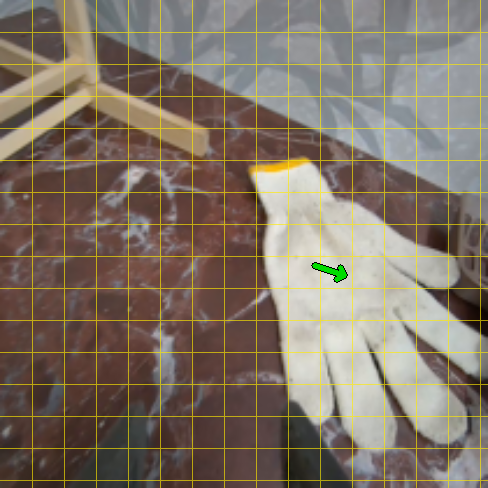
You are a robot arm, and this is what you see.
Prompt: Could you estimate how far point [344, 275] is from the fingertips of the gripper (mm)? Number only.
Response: 165

